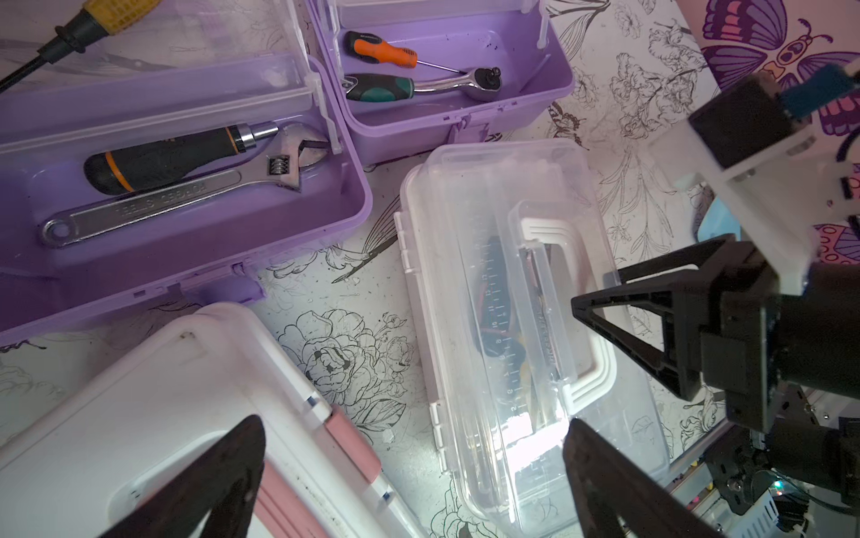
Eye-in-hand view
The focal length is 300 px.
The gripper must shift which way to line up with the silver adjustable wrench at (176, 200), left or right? left
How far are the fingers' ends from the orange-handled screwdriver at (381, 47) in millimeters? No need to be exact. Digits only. 372
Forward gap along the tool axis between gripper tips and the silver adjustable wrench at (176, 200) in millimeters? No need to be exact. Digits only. 209
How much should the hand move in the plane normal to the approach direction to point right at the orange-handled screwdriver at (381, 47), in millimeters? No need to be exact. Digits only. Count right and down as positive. [-39, -139]
